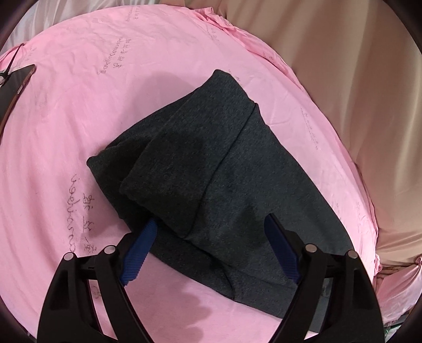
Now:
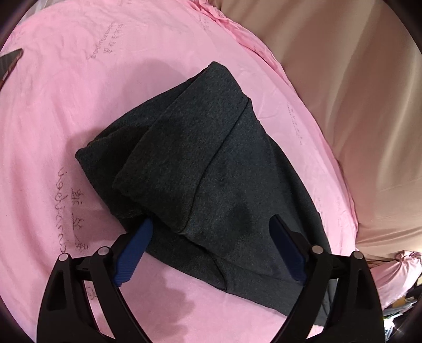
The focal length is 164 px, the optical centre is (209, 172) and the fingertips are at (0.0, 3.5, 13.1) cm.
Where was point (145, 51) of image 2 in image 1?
[153, 64]
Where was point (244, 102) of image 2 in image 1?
[251, 107]
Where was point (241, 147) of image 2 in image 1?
[250, 153]
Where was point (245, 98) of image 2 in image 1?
[251, 104]
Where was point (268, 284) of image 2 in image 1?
[280, 293]
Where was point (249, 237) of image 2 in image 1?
[259, 245]
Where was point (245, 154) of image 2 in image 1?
[254, 160]
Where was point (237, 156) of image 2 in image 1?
[246, 162]
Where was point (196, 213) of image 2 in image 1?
[202, 219]
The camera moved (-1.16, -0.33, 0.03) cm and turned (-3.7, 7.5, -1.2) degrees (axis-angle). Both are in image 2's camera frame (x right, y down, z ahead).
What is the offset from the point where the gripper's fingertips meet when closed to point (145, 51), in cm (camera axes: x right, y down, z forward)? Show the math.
In image 1: (153, 64)
Lens distortion: too large to triangulate
Estimated depth ≈ 15.2 cm
Right of the camera ≈ -8.0 cm
Down from the camera ≈ -15.2 cm
Offset = (right, down, depth) - fingertips = (-8.0, -15.2, 15.2) - (0.0, 3.5, 13.1) = (-8.0, -18.7, 2.1) cm
Is that point where the fingertips would close? no
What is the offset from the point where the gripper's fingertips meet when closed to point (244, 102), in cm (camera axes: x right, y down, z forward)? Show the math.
In image 1: (251, 107)
Lens distortion: small
Without the rotation = (251, 107) rotated by (3.7, -7.5, 1.2) degrees = (231, 97)
Parallax in x = 231 - 244 = -13 px
Pixels from centre = 231 - 209 = 22 px
Depth = (focal length · move right - pixels from centre · move ahead) / parallax = (164 · (-1.16) - 22 · 0.03) / (-13) = (-190.24 - 0.66) / (-13) = -190.9 / (-13) = 14.7 cm
Right of the camera ≈ 3.5 cm
Down from the camera ≈ -6.8 cm
Offset = (right, down, depth) - fingertips = (3.5, -6.8, 14.7) - (0.0, 3.5, 13.1) = (3.5, -10.3, 1.6) cm
Is that point where the fingertips would close? no
